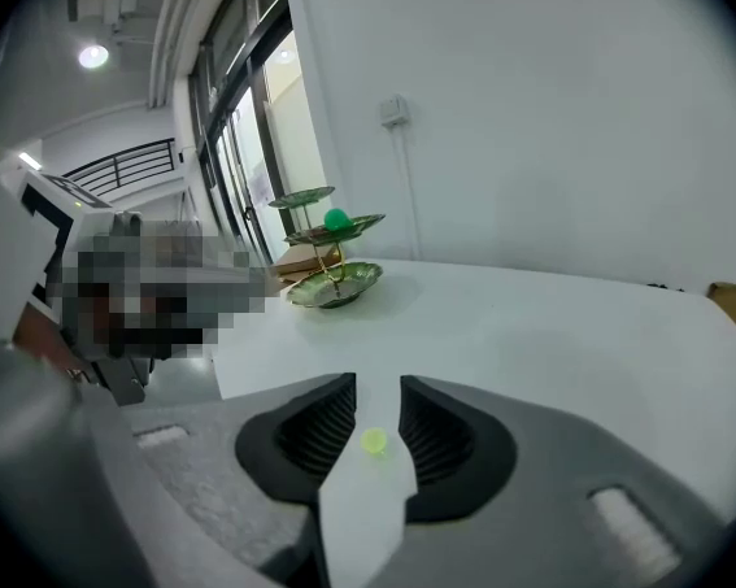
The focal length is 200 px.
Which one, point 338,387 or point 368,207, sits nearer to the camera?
point 338,387

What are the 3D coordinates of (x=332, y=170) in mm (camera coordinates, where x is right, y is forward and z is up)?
(-147, 712, 504)

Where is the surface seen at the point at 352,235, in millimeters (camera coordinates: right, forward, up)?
(-26, 317, 97)

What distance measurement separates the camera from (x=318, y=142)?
0.675 meters

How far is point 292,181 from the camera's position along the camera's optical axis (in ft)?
4.628

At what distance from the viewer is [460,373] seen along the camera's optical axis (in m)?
0.227

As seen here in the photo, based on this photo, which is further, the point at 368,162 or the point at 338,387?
the point at 368,162

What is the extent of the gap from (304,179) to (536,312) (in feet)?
5.216

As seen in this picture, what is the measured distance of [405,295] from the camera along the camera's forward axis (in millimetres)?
436

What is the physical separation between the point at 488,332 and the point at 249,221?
2539 mm

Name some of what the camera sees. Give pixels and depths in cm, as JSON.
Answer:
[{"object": "tiny yellow-green bead", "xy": [373, 441], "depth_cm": 16.3}]

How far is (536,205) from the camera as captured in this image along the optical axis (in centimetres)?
39.2

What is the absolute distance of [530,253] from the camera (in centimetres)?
45.9

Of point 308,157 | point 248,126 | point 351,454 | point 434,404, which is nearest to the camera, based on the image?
point 434,404

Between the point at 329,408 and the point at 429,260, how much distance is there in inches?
26.49

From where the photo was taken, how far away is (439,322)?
32.7 cm

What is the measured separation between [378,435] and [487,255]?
582mm

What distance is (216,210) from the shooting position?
2.972 m
